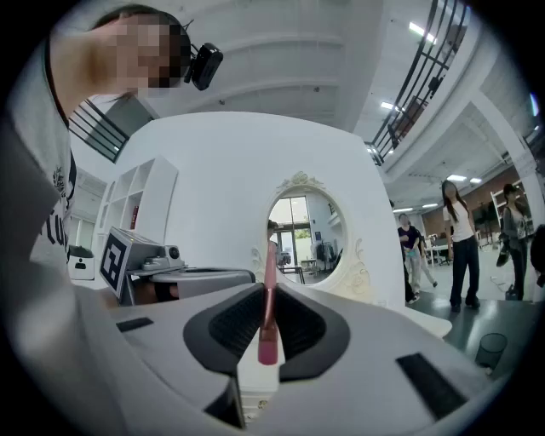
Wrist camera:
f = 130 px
depth of the spot at <287, 179> (cm) ... 75.9
measured depth of the slim pink makeup stick at <269, 319> (cm) ... 9.5
lens-to-spot at <167, 167> distance (cm) ... 87.7
nearest to cam (the spot at <169, 131>|the spot at <308, 225>) ... spot at <308, 225>
closer: the spot at <188, 162> or the spot at <361, 272> ... spot at <361, 272>
